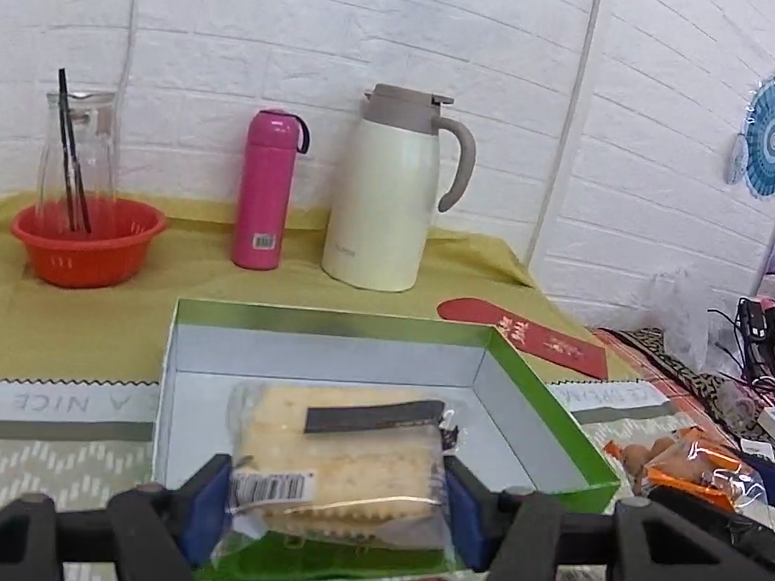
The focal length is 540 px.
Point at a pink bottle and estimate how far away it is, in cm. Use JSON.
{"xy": [276, 135], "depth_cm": 60.1}
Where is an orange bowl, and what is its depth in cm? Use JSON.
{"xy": [64, 261], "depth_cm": 49.5}
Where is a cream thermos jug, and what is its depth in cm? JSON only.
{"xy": [387, 188], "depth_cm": 63.3}
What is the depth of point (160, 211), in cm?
66.1
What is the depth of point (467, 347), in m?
0.475
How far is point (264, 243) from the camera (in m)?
0.657
